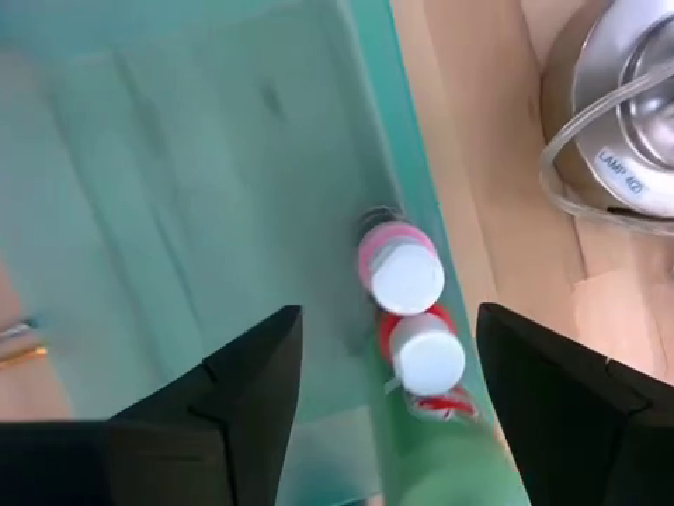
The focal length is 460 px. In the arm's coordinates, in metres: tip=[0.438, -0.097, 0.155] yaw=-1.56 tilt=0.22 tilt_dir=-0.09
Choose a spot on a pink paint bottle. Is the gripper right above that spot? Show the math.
Pink paint bottle: pixel (398, 262)
Going straight down, the gripper lands at: (382, 278)
Offset right in the image ≈ 0.006 m
Offset up in the image ≈ 0.006 m
Image right, in the arm's axes = (cos(yaw), sin(yaw)) = (cos(-1.56), sin(-1.56)) = (0.011, -1.000)
Image up, in the arm's axes = (-sin(yaw), cos(yaw)) = (1.000, 0.011)
Move = offset right · image right + offset up · image up = 0.006 · (0.011, -1.000) + 0.006 · (1.000, 0.011) = (0.006, -0.006) m
Goal = tip + move = (0.438, -0.097) + (0.006, -0.006) = (0.444, -0.103) m
Length of the move = √(0.006² + (-0.006)²) = 0.008 m
Lined up (within 0.02 m)? 0.008 < 0.02, so yes
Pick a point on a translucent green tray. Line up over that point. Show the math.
Translucent green tray: pixel (183, 132)
Going straight down, the gripper lands at: (382, 278)
Offset right in the image ≈ -0.102 m
Offset up in the image ≈ 0.061 m
Image right, in the arm's axes = (cos(yaw), sin(yaw)) = (cos(-1.56), sin(-1.56)) = (0.011, -1.000)
Image up, in the arm's axes = (-sin(yaw), cos(yaw)) = (1.000, 0.011)
Move = offset right · image right + offset up · image up = -0.102 · (0.011, -1.000) + 0.061 · (1.000, 0.011) = (0.060, 0.103) m
Goal = tip + move = (0.438, -0.097) + (0.060, 0.103) = (0.498, 0.006) m
Length of the move = √(0.060² + 0.103²) = 0.119 m
Lined up already (within 0.02 m)? 0.119 ≥ 0.02, so no
